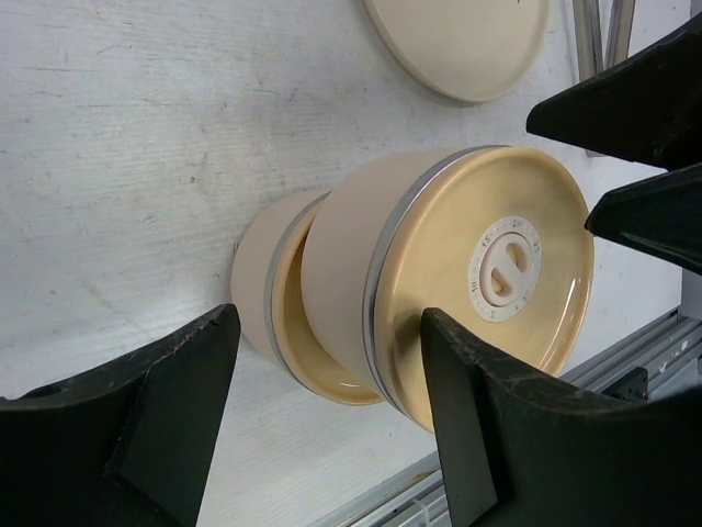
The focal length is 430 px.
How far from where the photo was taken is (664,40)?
182 mm

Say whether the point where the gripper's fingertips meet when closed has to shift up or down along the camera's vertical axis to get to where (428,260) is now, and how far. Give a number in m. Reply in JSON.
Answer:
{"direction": "up", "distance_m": 0.019}

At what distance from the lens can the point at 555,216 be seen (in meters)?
0.178

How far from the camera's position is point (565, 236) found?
18.3cm

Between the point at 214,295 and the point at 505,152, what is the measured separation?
0.569 feet

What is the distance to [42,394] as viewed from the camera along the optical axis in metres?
0.074

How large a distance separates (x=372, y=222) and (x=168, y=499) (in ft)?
0.327

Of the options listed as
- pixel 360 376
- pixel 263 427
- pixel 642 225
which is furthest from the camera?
pixel 263 427

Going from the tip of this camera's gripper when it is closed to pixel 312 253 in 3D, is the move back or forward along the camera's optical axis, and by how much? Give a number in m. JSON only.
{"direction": "forward", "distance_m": 0.029}

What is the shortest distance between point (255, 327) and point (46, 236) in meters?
0.107

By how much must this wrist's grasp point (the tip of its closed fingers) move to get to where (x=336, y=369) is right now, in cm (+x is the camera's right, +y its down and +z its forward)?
(0.2, 3.3, 6.3)

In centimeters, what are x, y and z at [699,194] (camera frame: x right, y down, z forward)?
(10.5, -2.1, 12.6)

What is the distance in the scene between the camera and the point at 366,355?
14.8 cm

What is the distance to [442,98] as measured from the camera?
1.083 feet

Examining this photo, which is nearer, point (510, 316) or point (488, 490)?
point (488, 490)

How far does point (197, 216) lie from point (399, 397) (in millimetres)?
153

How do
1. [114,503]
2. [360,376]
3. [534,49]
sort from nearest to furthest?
[114,503] < [360,376] < [534,49]

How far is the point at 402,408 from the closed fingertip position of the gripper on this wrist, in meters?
0.043

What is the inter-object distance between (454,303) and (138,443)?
11.3 centimetres

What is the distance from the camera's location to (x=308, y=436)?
0.967 feet

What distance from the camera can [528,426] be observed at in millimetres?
61

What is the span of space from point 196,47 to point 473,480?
239mm

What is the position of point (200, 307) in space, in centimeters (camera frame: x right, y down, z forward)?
(-8.1, 2.3, 24.5)

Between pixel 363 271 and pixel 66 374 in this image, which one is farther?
pixel 66 374

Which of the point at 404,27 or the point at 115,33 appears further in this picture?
the point at 404,27

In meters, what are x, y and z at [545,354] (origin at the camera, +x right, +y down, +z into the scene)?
(0.092, 0.039, 0.193)

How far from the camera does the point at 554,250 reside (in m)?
0.184
